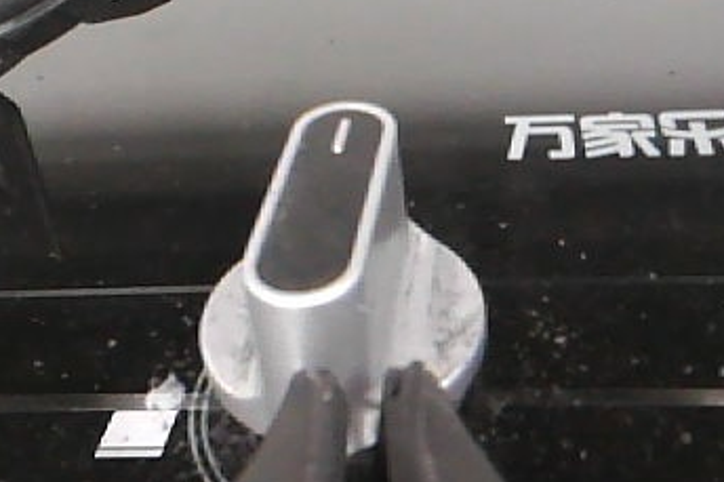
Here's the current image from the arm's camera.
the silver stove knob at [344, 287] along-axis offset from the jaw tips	2.0 cm.
